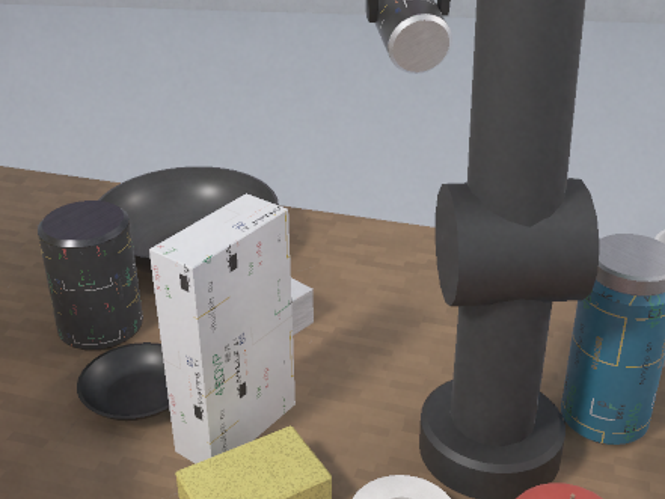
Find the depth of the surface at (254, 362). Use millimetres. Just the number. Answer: 649
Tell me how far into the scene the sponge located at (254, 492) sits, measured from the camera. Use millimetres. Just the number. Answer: 598
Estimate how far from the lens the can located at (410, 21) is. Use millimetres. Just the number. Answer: 889
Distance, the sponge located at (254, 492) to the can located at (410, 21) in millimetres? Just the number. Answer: 497
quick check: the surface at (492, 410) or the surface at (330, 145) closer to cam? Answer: surface at (492, 410)
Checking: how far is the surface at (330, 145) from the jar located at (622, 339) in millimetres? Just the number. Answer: 2345
